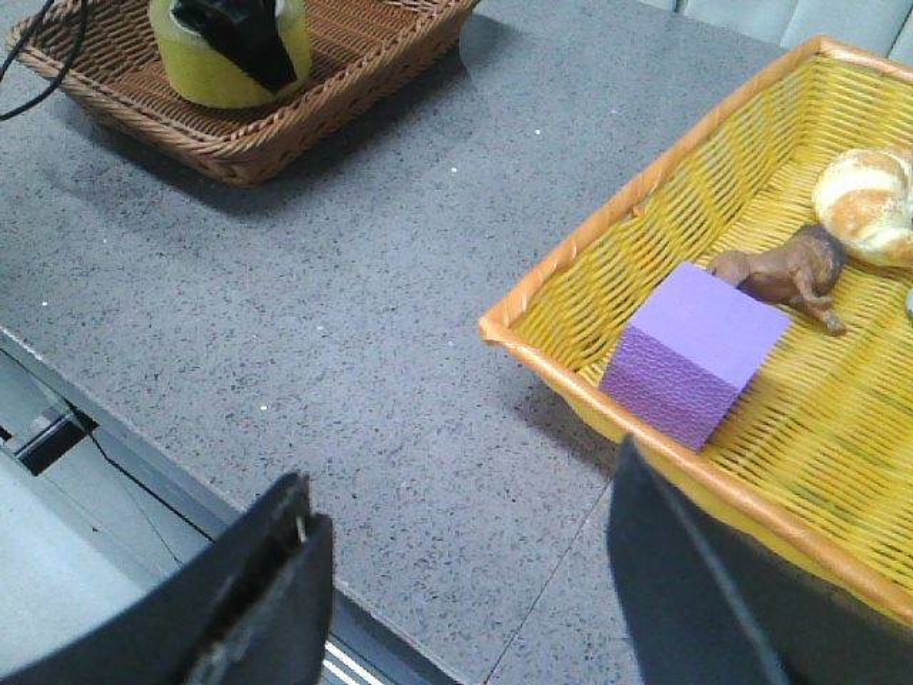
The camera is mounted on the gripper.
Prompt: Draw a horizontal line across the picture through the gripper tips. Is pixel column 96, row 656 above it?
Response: No.

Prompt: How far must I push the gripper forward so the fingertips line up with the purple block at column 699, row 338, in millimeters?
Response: 211 mm.

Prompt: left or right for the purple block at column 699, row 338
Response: Right.

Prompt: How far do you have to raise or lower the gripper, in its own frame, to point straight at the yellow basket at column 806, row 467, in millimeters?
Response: Down: 123 mm.

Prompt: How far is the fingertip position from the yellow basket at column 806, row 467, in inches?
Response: 12.0 in.

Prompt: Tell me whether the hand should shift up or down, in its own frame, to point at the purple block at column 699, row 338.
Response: Down.

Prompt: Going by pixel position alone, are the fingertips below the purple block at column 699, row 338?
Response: Yes.

